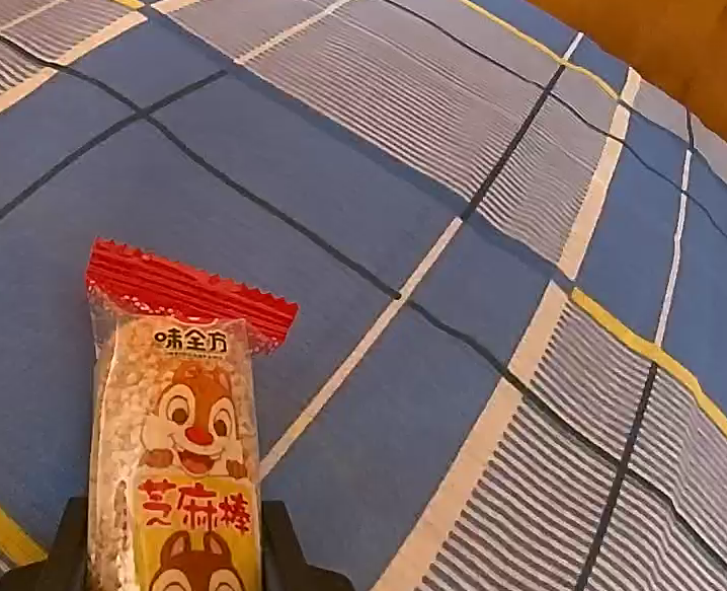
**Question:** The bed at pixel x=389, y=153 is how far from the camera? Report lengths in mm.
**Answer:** about 206mm

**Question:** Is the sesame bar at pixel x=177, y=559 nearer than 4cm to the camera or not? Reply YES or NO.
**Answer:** NO

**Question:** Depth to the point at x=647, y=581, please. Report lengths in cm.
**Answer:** about 14.4cm

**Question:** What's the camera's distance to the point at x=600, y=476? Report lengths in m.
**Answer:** about 0.158m

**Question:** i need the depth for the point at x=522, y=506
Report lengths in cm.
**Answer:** about 14.5cm

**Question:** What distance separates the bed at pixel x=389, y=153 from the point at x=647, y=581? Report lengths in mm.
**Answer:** about 151mm

